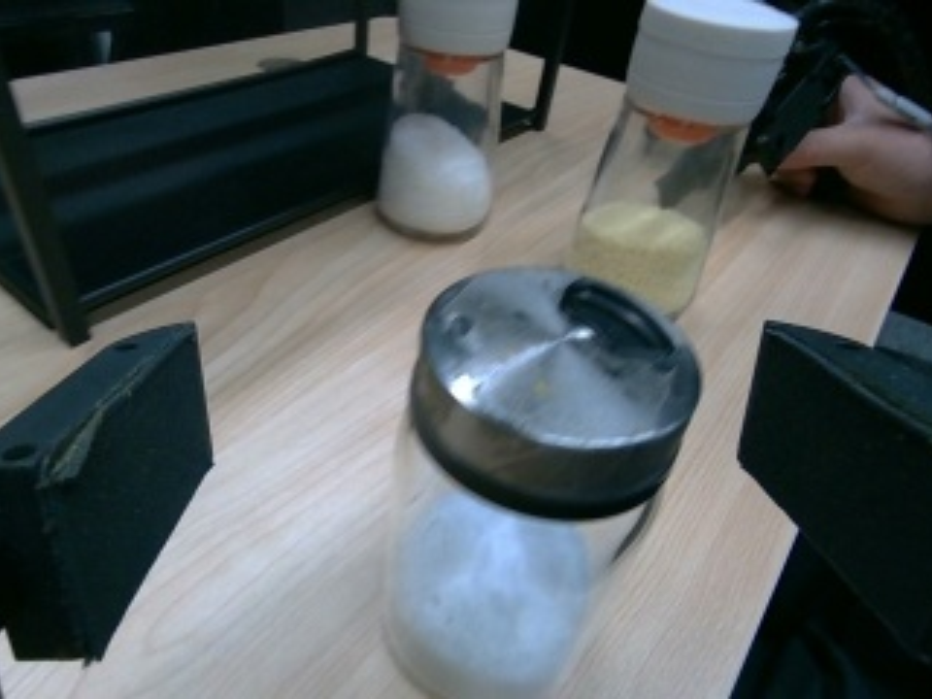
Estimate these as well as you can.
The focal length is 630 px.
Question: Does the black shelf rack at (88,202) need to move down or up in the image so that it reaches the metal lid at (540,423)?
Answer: down

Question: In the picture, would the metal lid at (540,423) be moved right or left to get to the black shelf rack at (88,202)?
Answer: left

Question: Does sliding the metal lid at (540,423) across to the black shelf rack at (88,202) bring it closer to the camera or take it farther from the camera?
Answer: farther

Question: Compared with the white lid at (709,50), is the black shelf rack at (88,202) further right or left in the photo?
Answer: left

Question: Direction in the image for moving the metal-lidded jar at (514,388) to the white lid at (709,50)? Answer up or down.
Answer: up

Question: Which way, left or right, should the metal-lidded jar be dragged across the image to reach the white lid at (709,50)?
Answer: right

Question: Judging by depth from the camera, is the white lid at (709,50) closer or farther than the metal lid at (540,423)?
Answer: farther

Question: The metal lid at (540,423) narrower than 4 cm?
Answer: no

